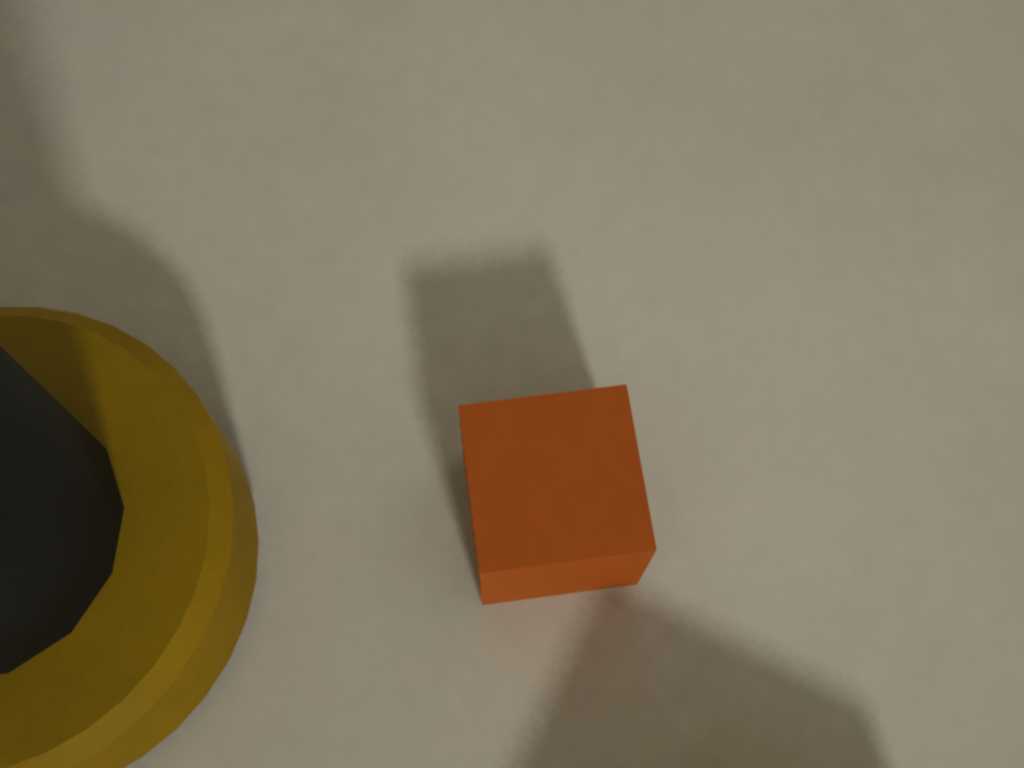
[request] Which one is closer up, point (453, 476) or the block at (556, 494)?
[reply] The closer one is the block at (556, 494).
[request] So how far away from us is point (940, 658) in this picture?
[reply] Around 10.4 in.
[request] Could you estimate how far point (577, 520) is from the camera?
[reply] I'd estimate 9.4 in.
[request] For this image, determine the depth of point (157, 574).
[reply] Approximately 9.3 in.
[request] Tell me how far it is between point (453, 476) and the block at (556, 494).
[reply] roughly 1.8 in
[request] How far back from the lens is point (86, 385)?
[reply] About 9.8 in.
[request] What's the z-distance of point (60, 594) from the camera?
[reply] Point (60, 594) sits about 8.6 in away.
